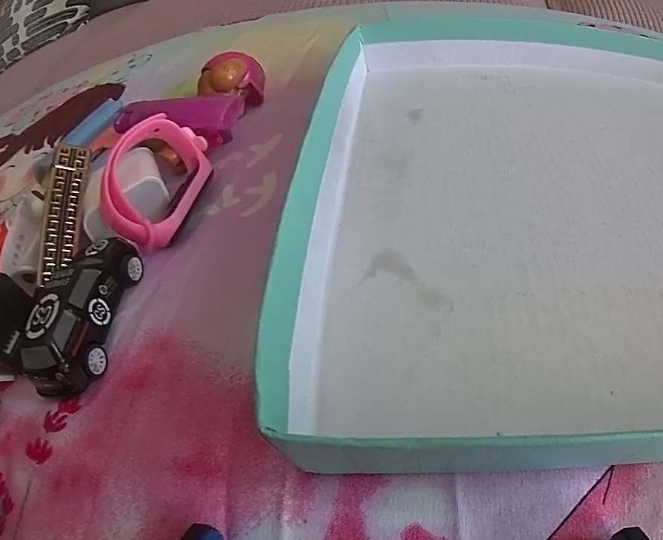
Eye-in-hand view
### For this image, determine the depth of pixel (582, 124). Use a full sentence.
The depth of pixel (582, 124) is 18.8 cm.

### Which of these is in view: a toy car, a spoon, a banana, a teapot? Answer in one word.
Car

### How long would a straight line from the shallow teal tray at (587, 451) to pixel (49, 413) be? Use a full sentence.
The distance from the shallow teal tray at (587, 451) to pixel (49, 413) is 18.4 cm.

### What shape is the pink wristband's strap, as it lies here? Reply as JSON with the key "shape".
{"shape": "loop"}

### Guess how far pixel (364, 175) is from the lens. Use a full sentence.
Looking through the camera, pixel (364, 175) is about 18.5 cm away.

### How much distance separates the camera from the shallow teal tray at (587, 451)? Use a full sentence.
The depth of the shallow teal tray at (587, 451) is 8.4 cm.

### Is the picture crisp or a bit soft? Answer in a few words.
A bit soft

